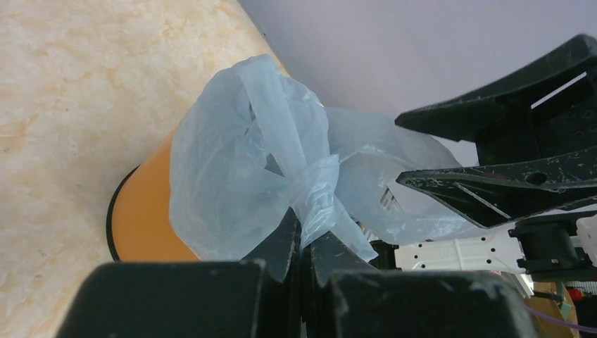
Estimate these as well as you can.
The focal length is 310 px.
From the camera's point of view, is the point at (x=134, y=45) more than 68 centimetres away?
No
